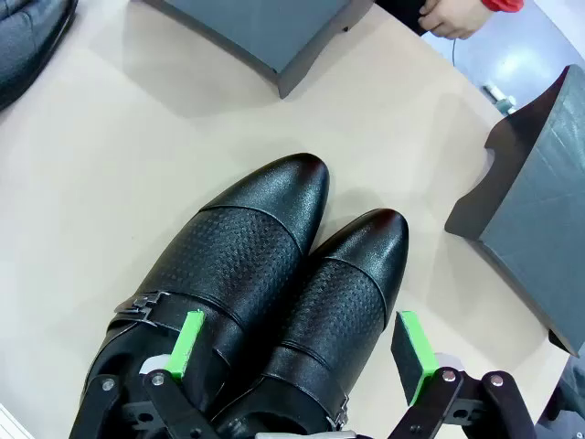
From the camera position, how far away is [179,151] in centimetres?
26.0

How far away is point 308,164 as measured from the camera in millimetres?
237

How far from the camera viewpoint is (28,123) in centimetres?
23.8

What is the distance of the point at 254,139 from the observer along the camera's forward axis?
0.27 metres

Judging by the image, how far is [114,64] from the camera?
0.856 ft

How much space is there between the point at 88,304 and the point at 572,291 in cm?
43.1

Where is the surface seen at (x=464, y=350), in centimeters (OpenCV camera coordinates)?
(16.6, 12.0, 27.5)

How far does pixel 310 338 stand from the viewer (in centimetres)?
18.4

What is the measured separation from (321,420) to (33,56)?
1.300ft

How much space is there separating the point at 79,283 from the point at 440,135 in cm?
36.1

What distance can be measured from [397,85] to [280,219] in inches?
7.86

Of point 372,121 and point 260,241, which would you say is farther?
point 372,121

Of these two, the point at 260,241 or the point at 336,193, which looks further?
the point at 336,193

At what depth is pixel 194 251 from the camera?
0.658 feet

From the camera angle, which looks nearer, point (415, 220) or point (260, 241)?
point (260, 241)

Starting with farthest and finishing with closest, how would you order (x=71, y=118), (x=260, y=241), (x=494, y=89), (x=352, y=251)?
1. (x=494, y=89)
2. (x=71, y=118)
3. (x=352, y=251)
4. (x=260, y=241)

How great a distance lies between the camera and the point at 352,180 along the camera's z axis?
28.1 centimetres

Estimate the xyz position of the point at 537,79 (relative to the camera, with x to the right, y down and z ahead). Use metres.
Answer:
(1.544, -0.927, 1.530)

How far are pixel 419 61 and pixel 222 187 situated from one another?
25.3 cm

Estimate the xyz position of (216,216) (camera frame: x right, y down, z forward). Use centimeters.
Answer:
(-5.2, -0.7, 22.0)

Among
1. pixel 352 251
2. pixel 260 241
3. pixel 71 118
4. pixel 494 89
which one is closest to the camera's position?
pixel 260 241

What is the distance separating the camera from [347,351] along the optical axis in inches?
7.53

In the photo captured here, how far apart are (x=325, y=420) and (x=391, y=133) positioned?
0.25m
